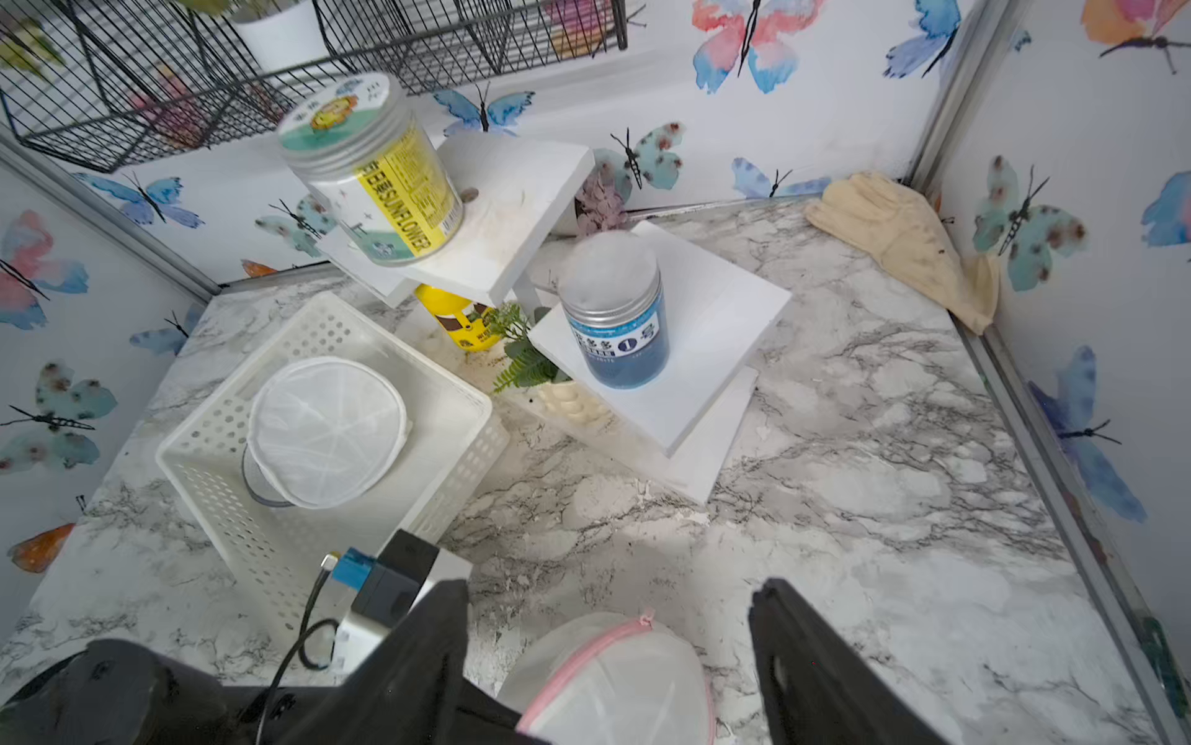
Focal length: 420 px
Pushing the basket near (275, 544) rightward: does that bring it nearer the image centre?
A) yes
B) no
A)

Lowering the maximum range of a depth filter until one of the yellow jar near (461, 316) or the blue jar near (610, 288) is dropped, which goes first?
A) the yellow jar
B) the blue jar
A)

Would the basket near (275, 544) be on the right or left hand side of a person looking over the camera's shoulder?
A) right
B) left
B)

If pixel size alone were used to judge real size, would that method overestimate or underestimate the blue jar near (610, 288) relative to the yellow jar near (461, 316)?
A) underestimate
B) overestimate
B)

